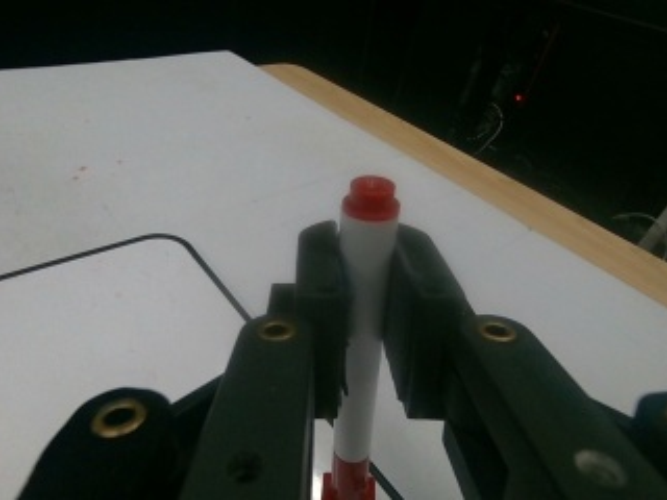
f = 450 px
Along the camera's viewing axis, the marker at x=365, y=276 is 0.09 m out.
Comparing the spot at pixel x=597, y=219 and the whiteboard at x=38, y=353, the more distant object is the spot at pixel x=597, y=219.
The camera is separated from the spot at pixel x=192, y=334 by 0.20 m.
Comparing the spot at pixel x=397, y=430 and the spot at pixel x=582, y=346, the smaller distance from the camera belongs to the spot at pixel x=397, y=430.
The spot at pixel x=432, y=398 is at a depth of 0.08 m.
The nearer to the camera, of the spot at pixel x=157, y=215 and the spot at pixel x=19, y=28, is the spot at pixel x=157, y=215.
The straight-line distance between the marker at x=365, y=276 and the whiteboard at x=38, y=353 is 0.15 m.
